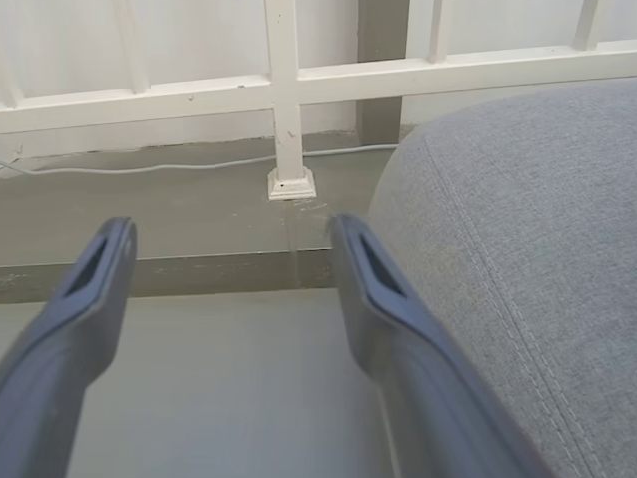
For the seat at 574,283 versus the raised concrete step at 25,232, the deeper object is the raised concrete step.
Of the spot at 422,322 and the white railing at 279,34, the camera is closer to the spot at 422,322.
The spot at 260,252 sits 65.3 cm from the camera.
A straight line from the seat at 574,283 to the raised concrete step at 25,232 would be 71.1 cm long.
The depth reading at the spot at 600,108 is 36.3 cm.
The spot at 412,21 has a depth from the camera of 80.9 cm.
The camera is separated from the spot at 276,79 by 63.8 cm.
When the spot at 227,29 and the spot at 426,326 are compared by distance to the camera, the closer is the spot at 426,326.
